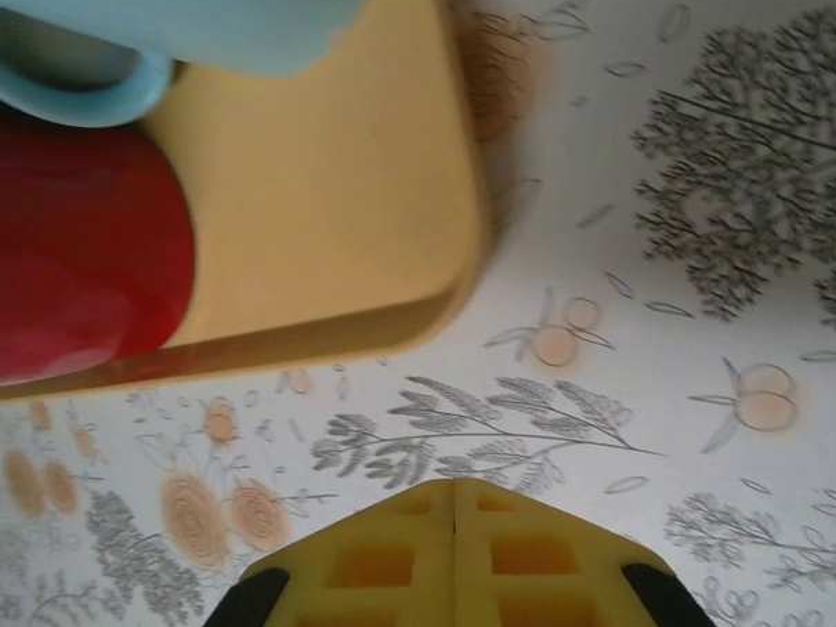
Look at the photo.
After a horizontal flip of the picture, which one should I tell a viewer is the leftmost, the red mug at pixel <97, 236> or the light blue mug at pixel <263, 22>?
the light blue mug
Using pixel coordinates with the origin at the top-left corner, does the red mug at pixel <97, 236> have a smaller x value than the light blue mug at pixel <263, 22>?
yes
